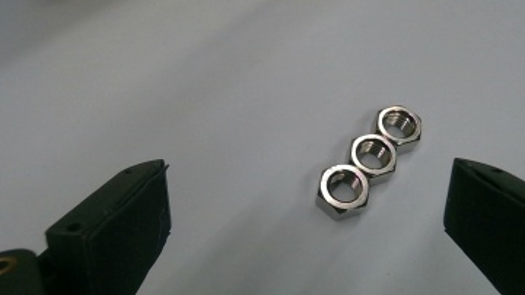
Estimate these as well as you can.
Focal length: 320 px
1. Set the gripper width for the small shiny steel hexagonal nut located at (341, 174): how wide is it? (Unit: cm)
2.1 cm
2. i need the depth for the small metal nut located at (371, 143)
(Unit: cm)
14.9 cm
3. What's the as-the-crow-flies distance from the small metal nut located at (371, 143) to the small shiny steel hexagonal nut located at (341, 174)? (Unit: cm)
2.2 cm
